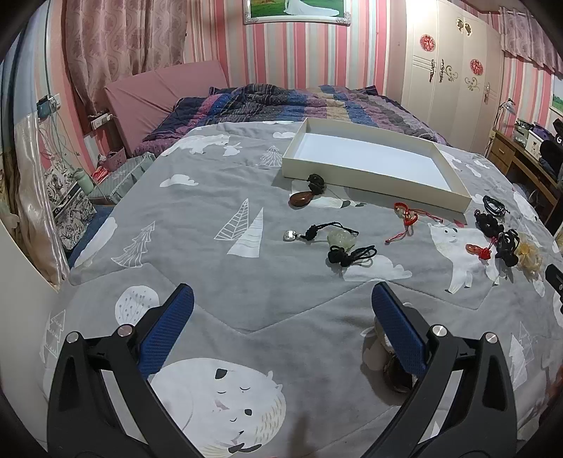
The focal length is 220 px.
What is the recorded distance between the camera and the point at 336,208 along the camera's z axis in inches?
11.32

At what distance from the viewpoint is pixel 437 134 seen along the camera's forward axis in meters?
1.105

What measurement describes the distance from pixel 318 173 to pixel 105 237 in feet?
1.127

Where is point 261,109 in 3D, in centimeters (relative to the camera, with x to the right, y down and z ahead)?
(-14.9, -92.2, 154.6)

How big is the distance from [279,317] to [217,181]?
0.243 m

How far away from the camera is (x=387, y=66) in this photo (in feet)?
6.697

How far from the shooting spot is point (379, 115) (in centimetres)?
145.6

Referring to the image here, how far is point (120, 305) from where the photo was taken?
0.180 metres

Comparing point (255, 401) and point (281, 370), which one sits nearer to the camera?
point (255, 401)

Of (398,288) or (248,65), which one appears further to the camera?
(248,65)

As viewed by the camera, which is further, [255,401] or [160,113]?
[160,113]

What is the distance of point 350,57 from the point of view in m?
2.130

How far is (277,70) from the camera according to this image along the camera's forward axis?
2.523 meters

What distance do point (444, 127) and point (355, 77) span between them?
4.379 ft

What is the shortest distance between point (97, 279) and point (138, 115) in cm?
153.6

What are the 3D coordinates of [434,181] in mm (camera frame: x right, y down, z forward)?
(304, -87, 345)

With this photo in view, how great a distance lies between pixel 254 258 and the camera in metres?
0.232

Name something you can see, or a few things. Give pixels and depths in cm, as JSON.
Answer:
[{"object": "shallow white tray", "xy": [373, 180], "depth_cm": 30.0}, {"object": "nightstand", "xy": [120, 179], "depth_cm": 98.8}, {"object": "red knotted charm", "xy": [405, 213], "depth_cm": 27.7}, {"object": "watch", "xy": [391, 366], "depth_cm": 13.5}]
